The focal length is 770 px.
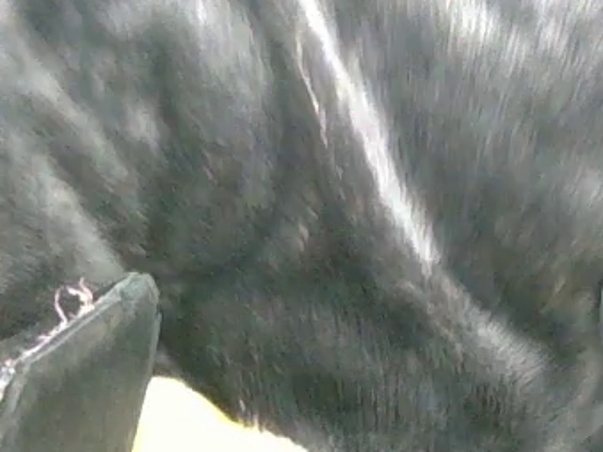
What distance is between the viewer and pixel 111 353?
0.424 ft

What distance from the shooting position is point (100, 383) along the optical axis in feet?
0.41

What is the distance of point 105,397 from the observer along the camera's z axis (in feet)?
0.42

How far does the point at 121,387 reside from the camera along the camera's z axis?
133 millimetres

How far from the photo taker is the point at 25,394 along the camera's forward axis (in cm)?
10.0
